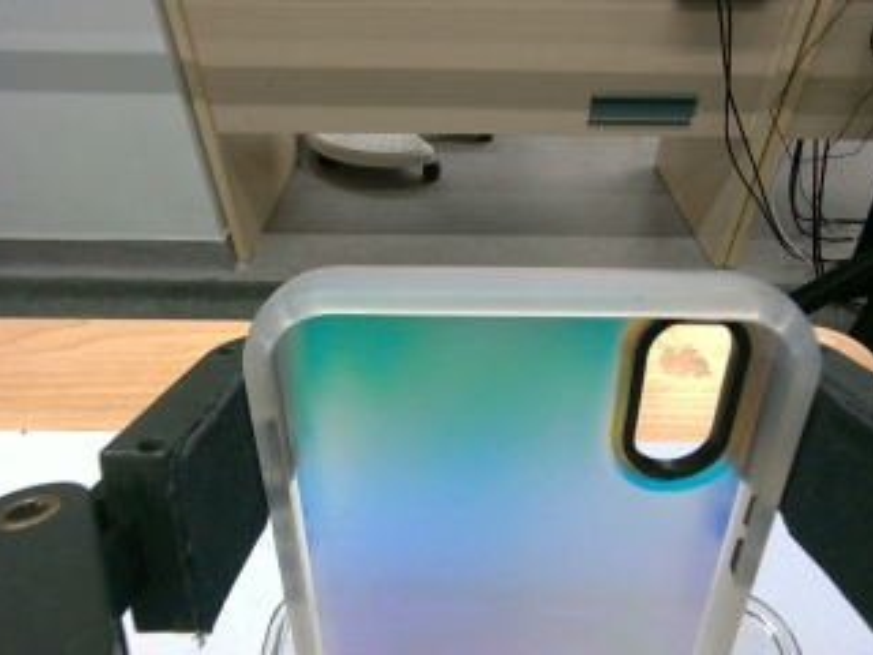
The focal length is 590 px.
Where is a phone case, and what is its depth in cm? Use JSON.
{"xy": [481, 536], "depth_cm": 8.8}
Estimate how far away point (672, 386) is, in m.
0.289
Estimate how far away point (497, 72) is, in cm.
115.9
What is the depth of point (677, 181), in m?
1.697
